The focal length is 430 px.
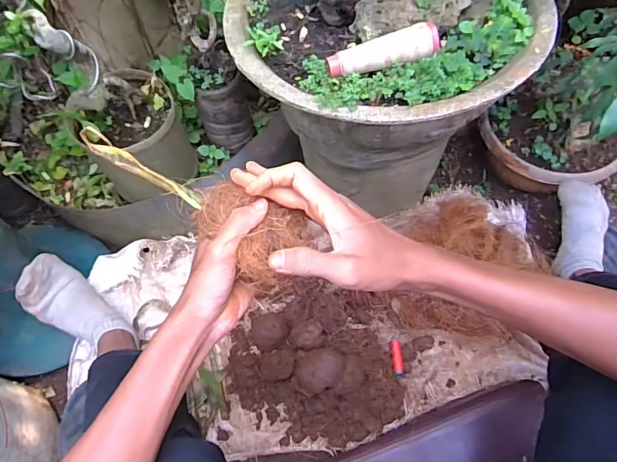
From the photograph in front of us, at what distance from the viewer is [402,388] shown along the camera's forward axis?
2.376 ft

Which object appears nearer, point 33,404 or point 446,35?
point 446,35

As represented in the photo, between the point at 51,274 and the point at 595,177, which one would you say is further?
the point at 595,177

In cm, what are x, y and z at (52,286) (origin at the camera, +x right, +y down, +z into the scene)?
(-40.7, 8.8, 68.5)

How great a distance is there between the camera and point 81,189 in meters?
0.774

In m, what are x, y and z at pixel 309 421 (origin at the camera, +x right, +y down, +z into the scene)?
(0.002, 0.308, 0.698)

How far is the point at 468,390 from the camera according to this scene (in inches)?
27.09

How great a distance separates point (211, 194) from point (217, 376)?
1.515 feet

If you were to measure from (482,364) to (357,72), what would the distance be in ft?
1.775

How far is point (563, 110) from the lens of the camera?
746mm

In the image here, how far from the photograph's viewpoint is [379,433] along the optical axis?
2.220ft

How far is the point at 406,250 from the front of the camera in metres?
0.330

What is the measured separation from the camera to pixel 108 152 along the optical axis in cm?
38.4

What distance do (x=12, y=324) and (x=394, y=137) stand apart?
69.1cm

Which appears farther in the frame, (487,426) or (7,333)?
(7,333)

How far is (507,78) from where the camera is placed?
44.7 cm

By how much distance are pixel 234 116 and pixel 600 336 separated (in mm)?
611

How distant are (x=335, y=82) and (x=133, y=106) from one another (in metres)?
0.351

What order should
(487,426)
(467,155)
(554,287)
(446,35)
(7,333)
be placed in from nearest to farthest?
(554,287) < (446,35) < (487,426) < (7,333) < (467,155)

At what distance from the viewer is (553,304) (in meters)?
0.301

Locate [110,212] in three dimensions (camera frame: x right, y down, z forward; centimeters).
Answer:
(-34.3, -3.1, 74.6)

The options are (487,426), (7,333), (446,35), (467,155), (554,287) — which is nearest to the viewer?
(554,287)

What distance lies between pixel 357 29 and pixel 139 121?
0.355m
